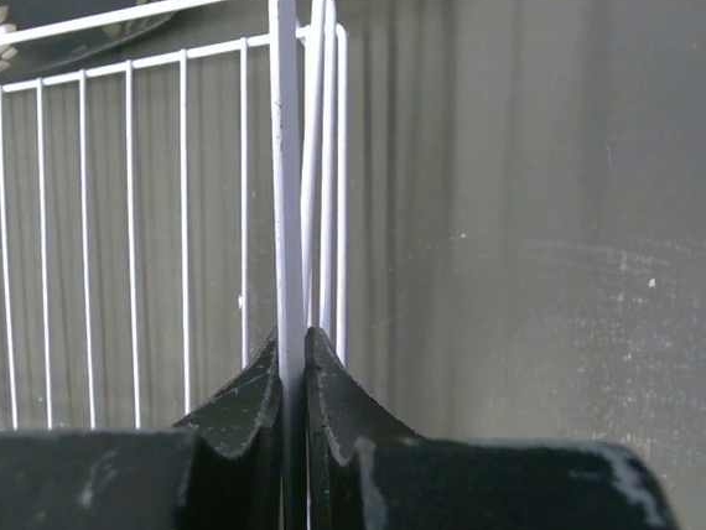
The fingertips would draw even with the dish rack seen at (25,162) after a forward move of 150 millimetres.
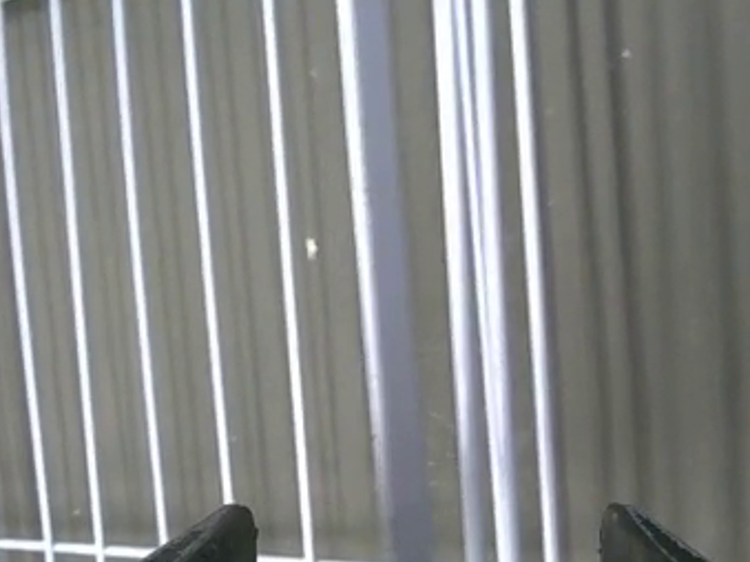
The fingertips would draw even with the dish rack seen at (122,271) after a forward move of 151 millimetres.
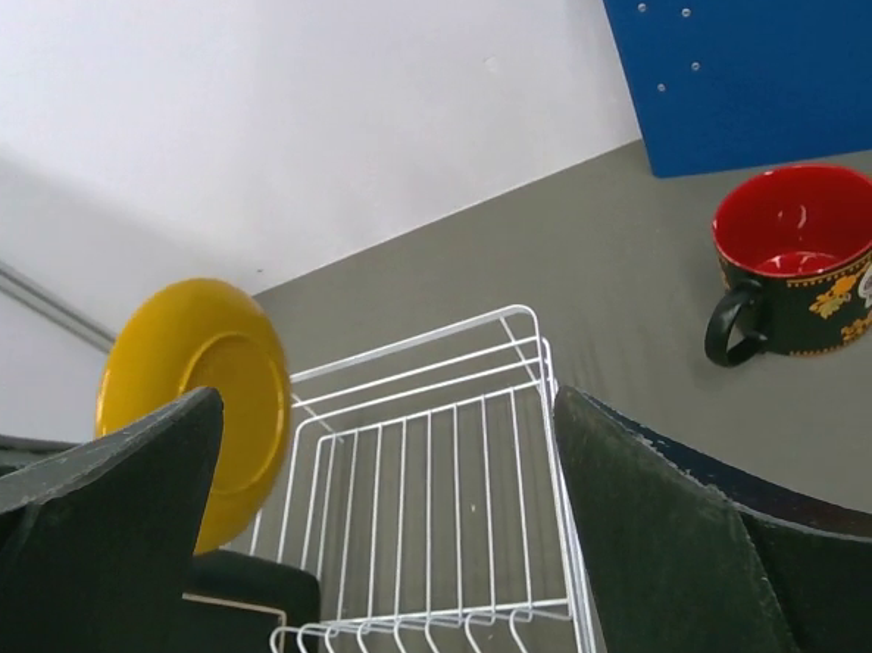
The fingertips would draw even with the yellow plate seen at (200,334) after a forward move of 102 millimetres.
